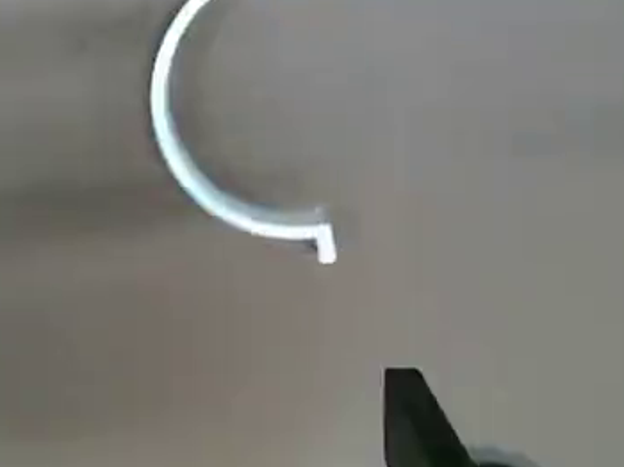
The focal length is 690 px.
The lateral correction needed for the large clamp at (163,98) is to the left.
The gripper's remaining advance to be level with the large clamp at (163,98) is 9 inches.
